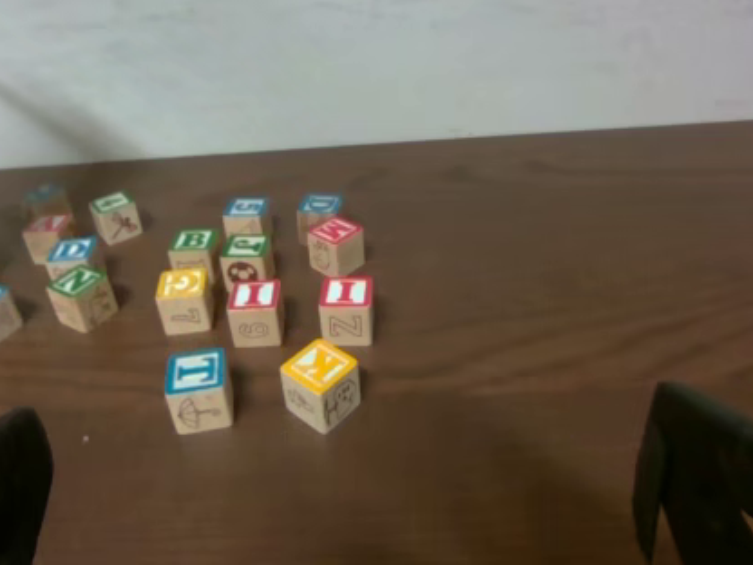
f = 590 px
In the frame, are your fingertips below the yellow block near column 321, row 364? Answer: yes
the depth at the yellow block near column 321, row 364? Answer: 30.4 centimeters
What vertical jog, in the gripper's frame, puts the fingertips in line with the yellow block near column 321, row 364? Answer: 11.6 centimeters down
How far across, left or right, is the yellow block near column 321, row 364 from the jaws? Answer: 0.7 centimeters left
